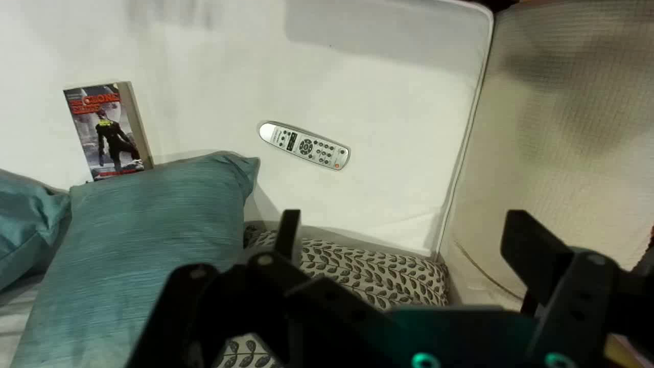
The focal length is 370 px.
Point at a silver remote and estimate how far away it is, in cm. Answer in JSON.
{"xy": [319, 150], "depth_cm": 68.8}
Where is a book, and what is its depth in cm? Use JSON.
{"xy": [100, 104], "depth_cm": 64.9}
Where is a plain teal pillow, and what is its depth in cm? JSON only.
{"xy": [157, 221], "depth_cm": 59.5}
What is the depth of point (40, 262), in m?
0.713
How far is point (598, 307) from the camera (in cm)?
8.7
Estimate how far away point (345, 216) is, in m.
0.741
